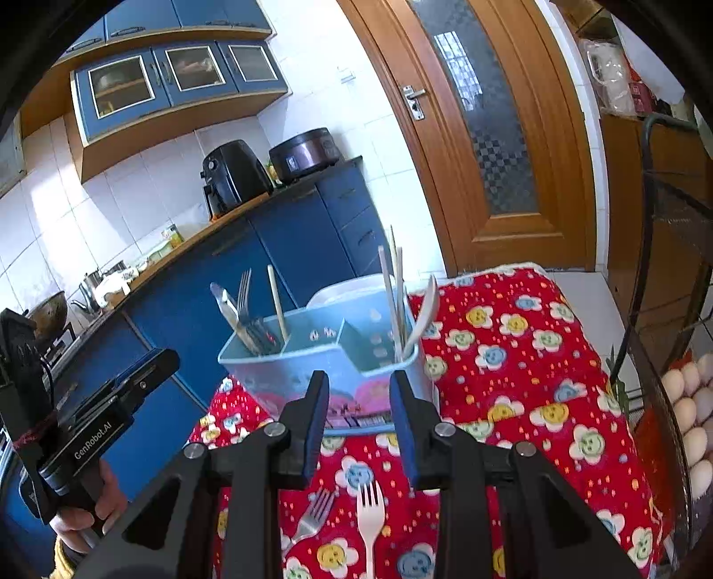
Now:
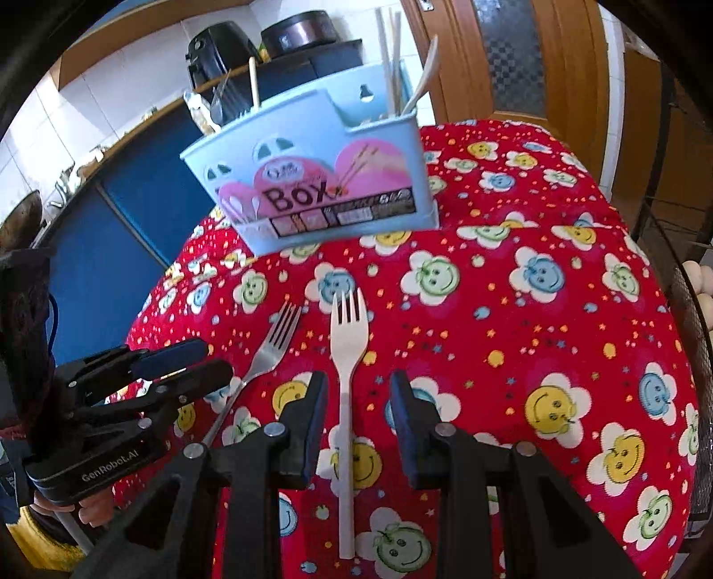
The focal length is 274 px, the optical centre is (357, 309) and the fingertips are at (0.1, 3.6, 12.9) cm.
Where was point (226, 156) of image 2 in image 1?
[262, 375]
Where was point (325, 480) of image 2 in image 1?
out of view
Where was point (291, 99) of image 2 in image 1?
[316, 353]
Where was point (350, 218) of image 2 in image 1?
[367, 423]
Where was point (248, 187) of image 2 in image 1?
[282, 396]
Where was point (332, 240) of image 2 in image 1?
[354, 436]
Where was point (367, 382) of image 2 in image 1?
[385, 547]
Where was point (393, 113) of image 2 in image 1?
[398, 342]
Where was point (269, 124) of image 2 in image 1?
[299, 365]
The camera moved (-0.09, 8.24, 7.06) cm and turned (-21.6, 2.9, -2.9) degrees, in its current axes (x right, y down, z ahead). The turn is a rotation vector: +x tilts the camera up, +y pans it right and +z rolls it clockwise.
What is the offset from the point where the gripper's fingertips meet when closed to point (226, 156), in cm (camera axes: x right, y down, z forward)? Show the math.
Same point in image 1: (262, 375)
Lens distortion: too large to triangulate
Estimated depth ≈ 16.7 cm
Right of the camera ≈ -10.0 cm
Down from the camera ≈ -11.6 cm
Offset = (right, down, depth) - fingertips = (-10.0, -11.6, 16.7) - (0.1, 3.6, 12.9) = (-10.1, -15.2, 3.8) cm
Between the fingers? no
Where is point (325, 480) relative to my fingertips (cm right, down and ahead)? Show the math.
Same point in image 1: out of view, so can't triangulate
Estimated depth ≈ 12.6 cm
Right of the camera ≈ -1.7 cm
Down from the camera ≈ 9.2 cm
Offset = (right, down, depth) - fingertips = (-1.7, 9.2, 12.6) - (0.1, 3.6, 12.9) = (-1.8, 5.6, -0.3) cm
Between the fingers? no
